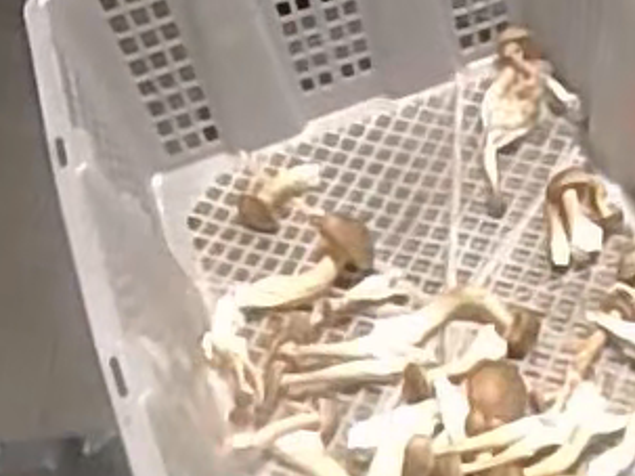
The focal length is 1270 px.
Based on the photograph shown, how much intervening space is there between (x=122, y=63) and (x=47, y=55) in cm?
9.4

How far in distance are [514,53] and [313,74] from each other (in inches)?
5.75

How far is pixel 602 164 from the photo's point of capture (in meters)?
0.861

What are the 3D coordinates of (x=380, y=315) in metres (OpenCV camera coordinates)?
(0.040, 0.049, 0.795)

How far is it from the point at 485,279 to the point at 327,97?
0.688ft

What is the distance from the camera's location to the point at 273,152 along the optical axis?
93.3cm

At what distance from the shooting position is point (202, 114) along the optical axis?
920mm

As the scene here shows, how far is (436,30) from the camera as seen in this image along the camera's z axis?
941 mm

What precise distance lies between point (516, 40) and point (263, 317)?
283 mm

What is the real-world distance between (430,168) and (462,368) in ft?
0.617

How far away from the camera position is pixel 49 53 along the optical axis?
0.799 metres

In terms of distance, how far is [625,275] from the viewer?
30.44 inches

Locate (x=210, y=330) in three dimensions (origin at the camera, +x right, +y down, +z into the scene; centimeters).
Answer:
(-6.6, 5.8, 80.4)

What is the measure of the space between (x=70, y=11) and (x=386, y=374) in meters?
0.315

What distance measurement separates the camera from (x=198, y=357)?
802mm

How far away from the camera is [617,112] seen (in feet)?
2.899

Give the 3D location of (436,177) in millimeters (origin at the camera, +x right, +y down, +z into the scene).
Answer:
(84, -42, 882)

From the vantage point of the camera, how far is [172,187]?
930 mm
